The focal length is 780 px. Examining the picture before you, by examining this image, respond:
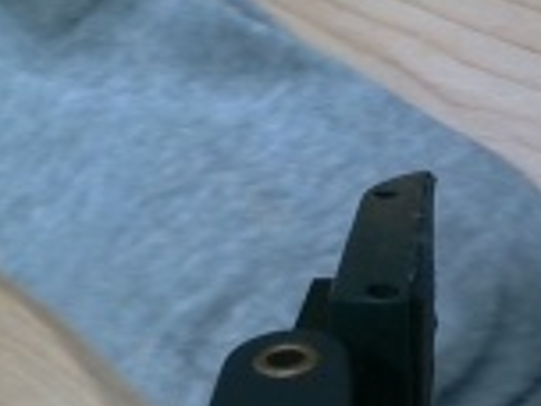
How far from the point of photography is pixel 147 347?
0.133 meters

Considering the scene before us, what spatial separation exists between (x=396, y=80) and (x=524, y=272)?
63 millimetres

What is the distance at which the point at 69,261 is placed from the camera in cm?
15.9

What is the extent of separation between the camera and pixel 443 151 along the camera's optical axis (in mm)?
139

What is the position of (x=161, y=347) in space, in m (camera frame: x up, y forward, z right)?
(-0.023, 0.131, -0.016)

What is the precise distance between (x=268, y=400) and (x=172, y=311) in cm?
7.1

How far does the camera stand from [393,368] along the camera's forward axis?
7.2 centimetres

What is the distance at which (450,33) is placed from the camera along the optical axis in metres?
0.165

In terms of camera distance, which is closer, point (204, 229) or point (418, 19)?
point (204, 229)

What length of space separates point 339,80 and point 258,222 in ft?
0.130

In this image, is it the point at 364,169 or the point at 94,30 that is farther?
the point at 94,30

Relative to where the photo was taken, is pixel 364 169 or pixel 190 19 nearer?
pixel 364 169

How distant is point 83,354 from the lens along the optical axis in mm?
152

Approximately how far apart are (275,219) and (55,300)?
1.86 inches

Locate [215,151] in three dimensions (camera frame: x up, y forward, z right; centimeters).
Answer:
(1.0, 15.9, -1.0)

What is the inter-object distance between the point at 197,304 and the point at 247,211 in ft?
0.067

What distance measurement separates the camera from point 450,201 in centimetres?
12.9

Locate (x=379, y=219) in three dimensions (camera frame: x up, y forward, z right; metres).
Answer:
(-0.002, 0.088, 0.012)

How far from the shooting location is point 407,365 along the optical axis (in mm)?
72

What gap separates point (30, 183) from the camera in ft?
0.571

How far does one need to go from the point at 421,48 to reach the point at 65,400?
98mm
